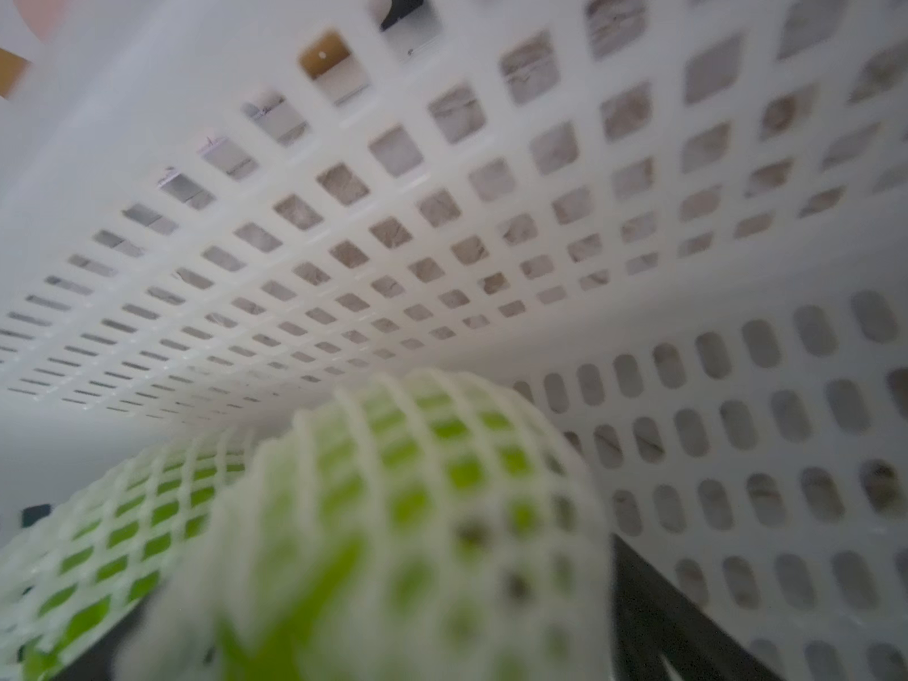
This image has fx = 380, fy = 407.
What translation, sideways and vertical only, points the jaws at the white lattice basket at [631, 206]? right: 4.0 cm; up: 7.7 cm
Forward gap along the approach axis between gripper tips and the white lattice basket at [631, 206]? ~1.1 cm
